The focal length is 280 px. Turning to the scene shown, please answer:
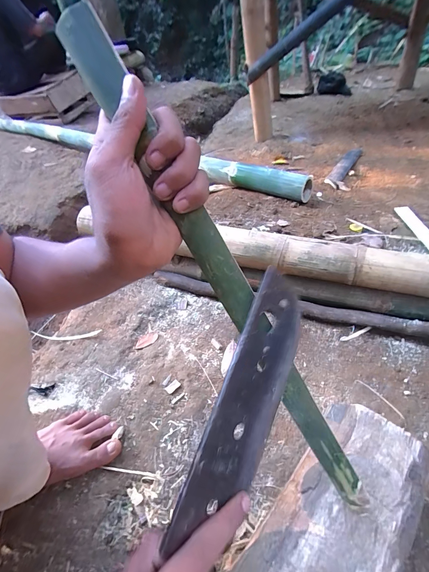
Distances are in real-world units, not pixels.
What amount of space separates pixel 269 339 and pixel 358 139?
114.6 cm

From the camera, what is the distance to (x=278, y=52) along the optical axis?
0.984 m

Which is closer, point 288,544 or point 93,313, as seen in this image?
point 288,544

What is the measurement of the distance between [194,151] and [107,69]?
0.255 feet

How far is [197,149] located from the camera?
0.696ft

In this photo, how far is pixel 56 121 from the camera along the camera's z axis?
1.961 metres

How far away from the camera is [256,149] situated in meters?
1.193

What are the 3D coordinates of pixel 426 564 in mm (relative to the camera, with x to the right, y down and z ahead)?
(266, 350, 323)

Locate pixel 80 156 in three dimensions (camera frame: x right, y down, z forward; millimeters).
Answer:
(-695, -672, 1509)

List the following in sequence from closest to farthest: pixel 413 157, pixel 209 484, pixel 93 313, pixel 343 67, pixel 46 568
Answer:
pixel 209 484, pixel 46 568, pixel 93 313, pixel 413 157, pixel 343 67

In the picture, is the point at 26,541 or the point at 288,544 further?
the point at 26,541

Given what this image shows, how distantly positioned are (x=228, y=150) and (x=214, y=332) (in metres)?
0.974

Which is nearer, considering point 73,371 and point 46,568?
point 46,568

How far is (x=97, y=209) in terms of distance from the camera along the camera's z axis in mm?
194

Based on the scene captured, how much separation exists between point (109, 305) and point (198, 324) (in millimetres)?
245

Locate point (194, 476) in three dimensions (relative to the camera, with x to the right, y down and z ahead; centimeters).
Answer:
(-1.3, 12.8, 18.0)

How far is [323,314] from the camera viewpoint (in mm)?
595

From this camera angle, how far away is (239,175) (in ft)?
2.732

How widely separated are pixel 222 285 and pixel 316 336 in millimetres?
438

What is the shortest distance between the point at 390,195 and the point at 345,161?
0.252m

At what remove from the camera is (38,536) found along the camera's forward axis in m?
0.390

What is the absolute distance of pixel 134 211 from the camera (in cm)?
19.0

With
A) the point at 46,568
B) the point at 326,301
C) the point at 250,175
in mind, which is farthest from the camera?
the point at 250,175
